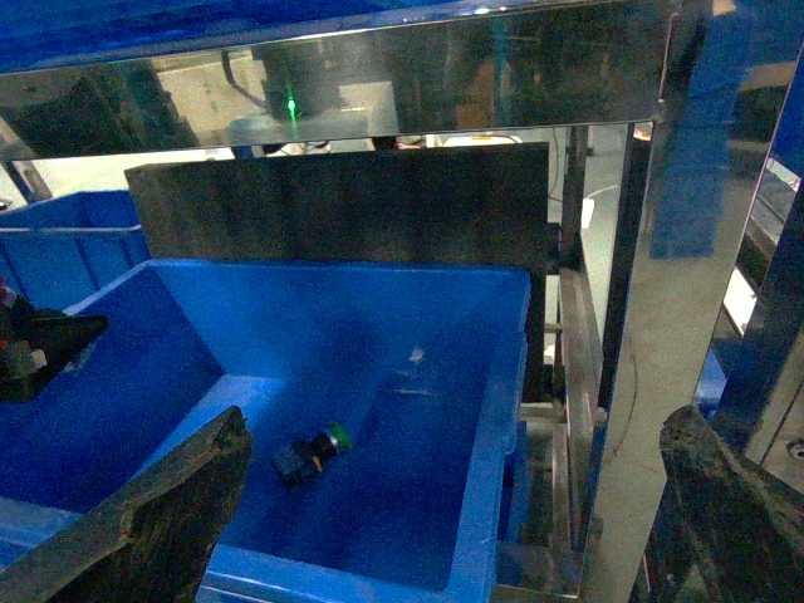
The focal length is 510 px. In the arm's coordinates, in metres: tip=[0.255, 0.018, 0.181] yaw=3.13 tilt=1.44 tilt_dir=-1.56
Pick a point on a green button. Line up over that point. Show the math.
Green button: pixel (312, 452)
Spot straight below the gripper: below the image
Offset right in the image: about -0.161 m
Offset up in the image: about 0.244 m
Image right, in the arm's axes = (cos(yaw), sin(yaw)) = (cos(3.13), sin(3.13)) = (-1.000, 0.012)
Image up, in the arm's axes = (-sin(yaw), cos(yaw)) = (-0.012, -1.000)
Move = offset right * image right + offset up * image up = -0.161 * (-1.000, 0.012) + 0.244 * (-0.012, -1.000) = (0.158, -0.246) m
Target = tip + move = (0.255, 0.018) + (0.158, -0.246) = (0.413, -0.228) m
Distance to move = sqrt(0.158^2 + (-0.246)^2) = 0.292 m
Already lined up (within 0.02 m)? 0.292 >= 0.02, so no
